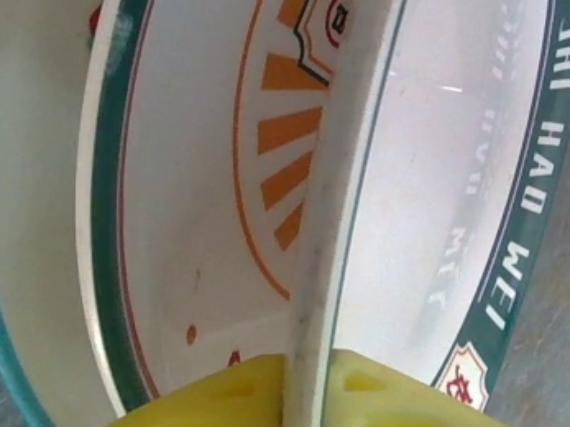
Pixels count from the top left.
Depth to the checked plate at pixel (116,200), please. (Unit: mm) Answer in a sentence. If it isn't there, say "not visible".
not visible
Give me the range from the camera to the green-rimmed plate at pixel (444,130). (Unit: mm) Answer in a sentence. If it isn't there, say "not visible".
The depth is 161 mm.
